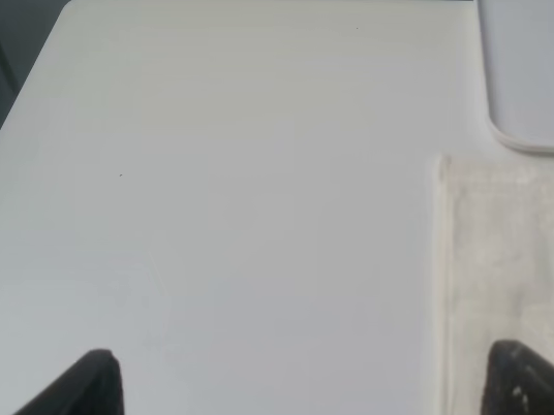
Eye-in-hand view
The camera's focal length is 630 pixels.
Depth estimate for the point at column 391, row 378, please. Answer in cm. 38.2 centimetres
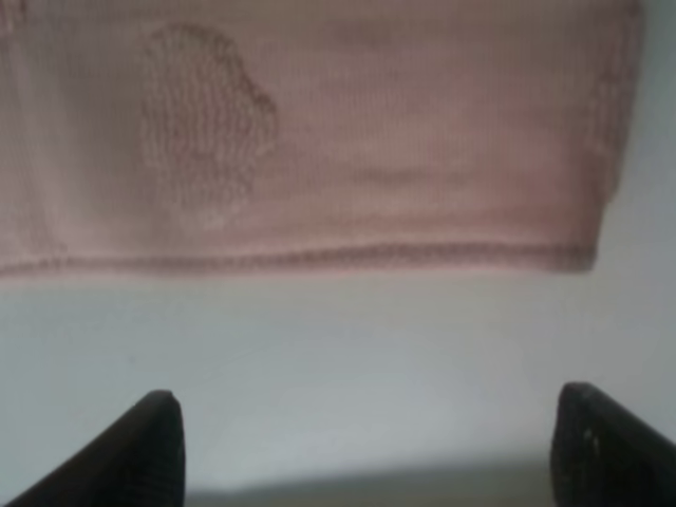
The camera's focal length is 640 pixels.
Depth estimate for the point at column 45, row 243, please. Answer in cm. 14.3 centimetres
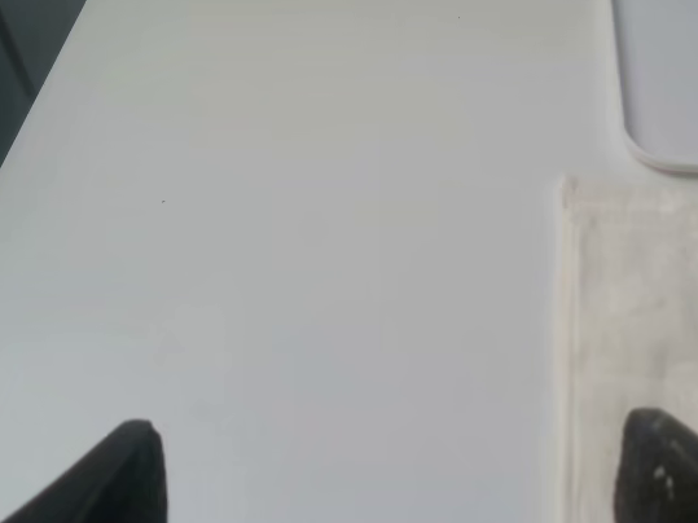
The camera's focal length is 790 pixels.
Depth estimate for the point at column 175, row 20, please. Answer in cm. 60.6 centimetres
